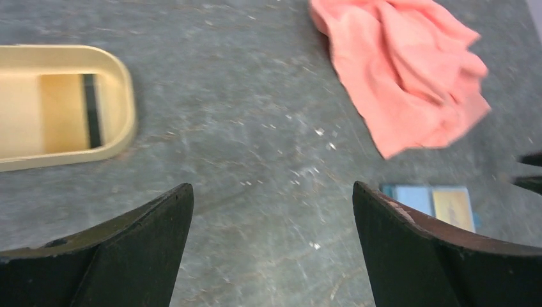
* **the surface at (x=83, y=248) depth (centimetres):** 6.7
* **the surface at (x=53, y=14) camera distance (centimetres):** 28.8
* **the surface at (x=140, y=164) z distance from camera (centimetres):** 28.4
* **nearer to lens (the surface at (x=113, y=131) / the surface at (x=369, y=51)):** surface at (x=113, y=131)
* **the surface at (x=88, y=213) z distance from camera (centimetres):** 25.9
